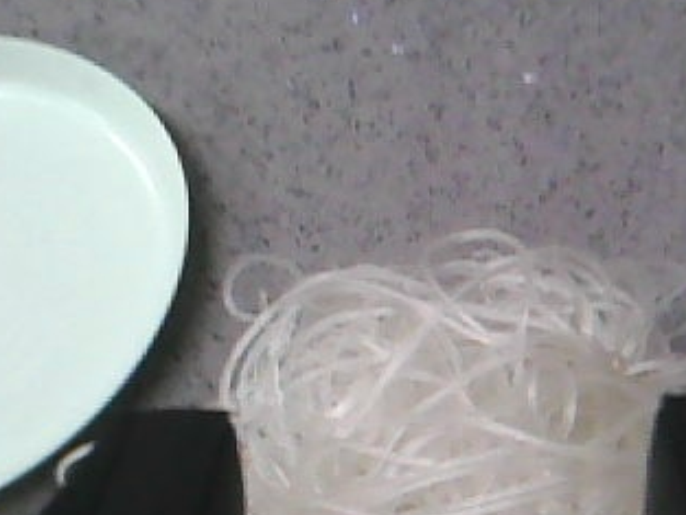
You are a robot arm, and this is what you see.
- camera depth of the spot at (684, 69): 40 cm
- the spot at (584, 237) camera distance: 36 cm
- depth of the spot at (9, 312): 36 cm
- distance camera to the spot at (9, 358): 35 cm
- camera-to-spot at (229, 178) distance: 38 cm
- distance between the spot at (25, 88) and the spot at (584, 237): 21 cm
- the spot at (172, 9) observed depth: 43 cm
